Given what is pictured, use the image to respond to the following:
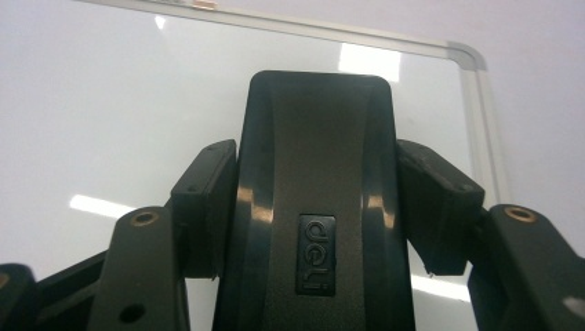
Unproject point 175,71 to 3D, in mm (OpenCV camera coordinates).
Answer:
(-75, -61, 194)

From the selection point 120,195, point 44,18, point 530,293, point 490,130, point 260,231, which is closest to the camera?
point 530,293

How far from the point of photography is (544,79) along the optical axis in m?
0.216

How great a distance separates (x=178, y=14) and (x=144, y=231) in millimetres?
206

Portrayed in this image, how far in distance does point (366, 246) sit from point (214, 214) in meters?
0.037

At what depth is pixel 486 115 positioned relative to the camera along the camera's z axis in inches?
7.09

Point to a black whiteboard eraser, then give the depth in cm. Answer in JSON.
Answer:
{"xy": [318, 207], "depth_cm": 7.7}

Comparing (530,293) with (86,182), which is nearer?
(530,293)

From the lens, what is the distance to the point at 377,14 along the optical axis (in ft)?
0.803

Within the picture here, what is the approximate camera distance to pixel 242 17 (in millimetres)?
219

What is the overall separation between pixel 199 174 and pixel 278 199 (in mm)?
21

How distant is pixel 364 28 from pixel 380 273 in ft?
0.641

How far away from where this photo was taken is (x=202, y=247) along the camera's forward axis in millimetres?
70

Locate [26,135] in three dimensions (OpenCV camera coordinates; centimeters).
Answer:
(-14.8, -1.6, 16.6)

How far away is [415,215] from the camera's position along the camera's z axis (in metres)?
0.079

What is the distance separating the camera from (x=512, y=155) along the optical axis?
7.14 inches

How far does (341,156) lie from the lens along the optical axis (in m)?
0.083
